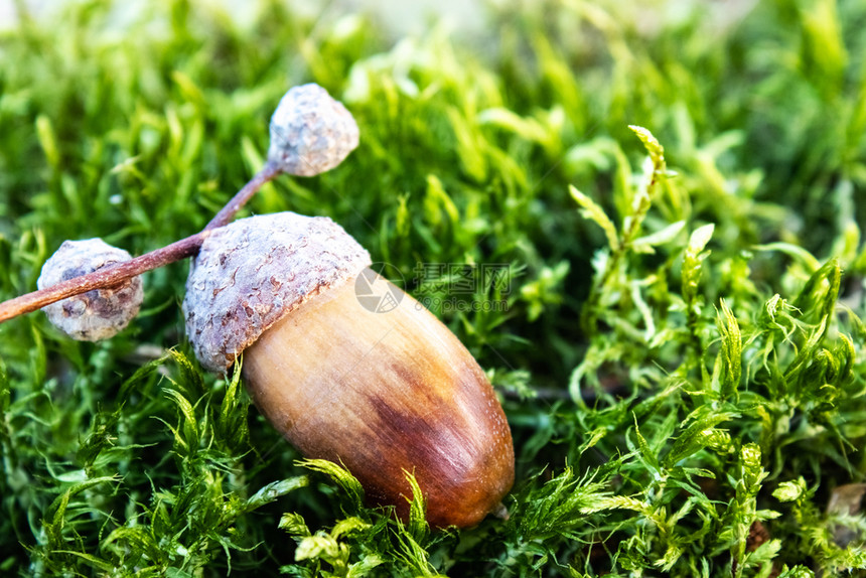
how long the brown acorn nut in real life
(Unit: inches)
My estimate is 1.2 inches.

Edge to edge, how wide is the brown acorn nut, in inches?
It's about 0.6 inches across.

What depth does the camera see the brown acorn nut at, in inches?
It's 2.8 inches away.

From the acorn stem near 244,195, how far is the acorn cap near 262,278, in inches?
0.4 inches

